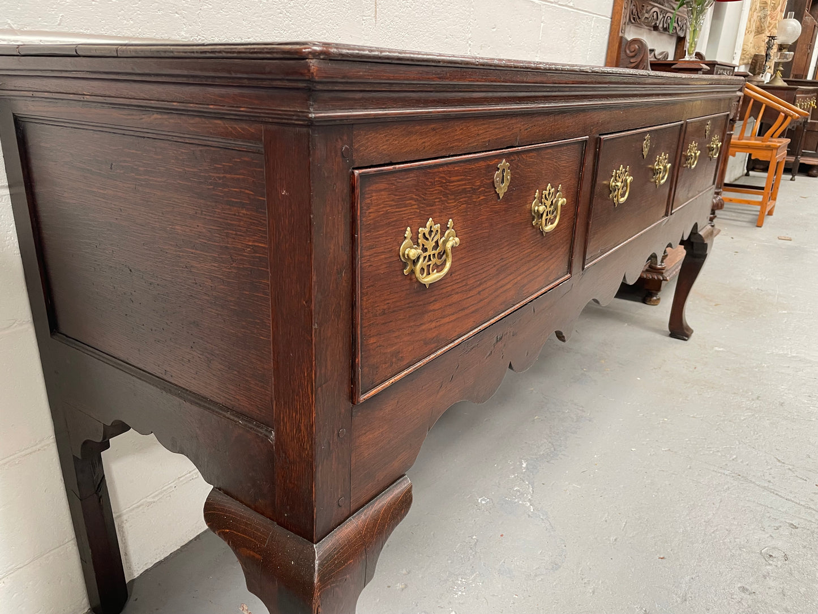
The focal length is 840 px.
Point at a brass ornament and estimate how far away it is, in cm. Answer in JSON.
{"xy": [428, 252], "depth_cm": 112.2}
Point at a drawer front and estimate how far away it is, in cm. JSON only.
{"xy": [469, 261], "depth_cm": 120.4}
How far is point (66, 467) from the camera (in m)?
1.405
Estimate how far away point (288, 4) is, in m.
1.571
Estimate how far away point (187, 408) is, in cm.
116.9
